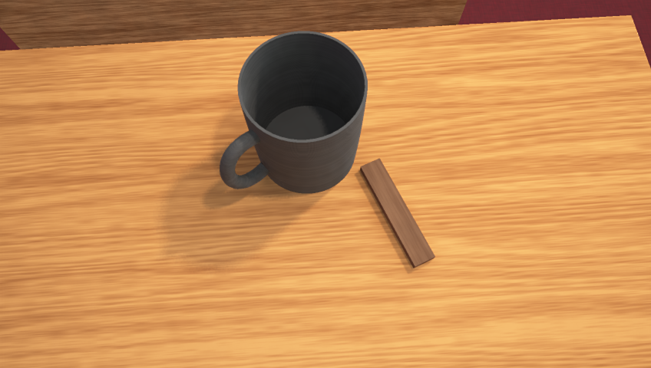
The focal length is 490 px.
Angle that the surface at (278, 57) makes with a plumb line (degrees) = 0
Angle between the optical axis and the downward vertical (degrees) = 21
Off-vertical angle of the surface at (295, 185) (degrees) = 2
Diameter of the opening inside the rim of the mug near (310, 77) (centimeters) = 8
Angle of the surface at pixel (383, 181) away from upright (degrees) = 90
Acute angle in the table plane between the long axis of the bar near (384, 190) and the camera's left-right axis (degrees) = 65
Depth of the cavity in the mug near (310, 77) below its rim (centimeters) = 9
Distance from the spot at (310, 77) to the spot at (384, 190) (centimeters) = 10
